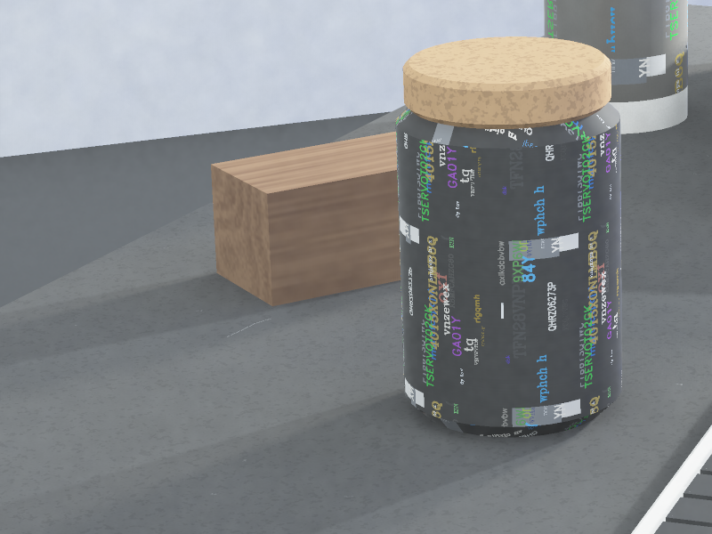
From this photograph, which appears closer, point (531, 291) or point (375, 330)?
point (531, 291)

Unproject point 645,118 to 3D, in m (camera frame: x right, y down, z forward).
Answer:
(0.133, -0.068, 1.268)

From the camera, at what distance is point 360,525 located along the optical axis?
2.787 feet

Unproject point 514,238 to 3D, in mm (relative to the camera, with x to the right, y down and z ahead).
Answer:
(51, -9, 887)

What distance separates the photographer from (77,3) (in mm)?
4676

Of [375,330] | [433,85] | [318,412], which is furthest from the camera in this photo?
[375,330]

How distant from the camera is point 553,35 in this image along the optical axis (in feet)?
4.179

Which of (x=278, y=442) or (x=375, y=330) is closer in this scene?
(x=278, y=442)

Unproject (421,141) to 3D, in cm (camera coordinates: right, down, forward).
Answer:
(2.1, -4.1, 89.1)

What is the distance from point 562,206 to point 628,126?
388 mm

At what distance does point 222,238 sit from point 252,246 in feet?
0.088

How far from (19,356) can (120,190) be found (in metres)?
3.495

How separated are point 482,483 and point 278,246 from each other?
19.8 cm

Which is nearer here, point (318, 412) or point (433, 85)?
point (433, 85)

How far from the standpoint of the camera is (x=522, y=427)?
2.978ft

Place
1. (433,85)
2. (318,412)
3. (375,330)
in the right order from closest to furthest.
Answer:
(433,85), (318,412), (375,330)

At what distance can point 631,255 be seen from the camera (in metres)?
1.095

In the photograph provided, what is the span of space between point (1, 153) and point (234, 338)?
3.741 meters

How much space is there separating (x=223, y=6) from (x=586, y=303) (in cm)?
389.4

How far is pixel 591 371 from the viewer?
0.911m

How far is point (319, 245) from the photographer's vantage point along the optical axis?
3.461 feet

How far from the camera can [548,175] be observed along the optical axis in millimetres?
882

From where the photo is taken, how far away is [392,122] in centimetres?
130.3
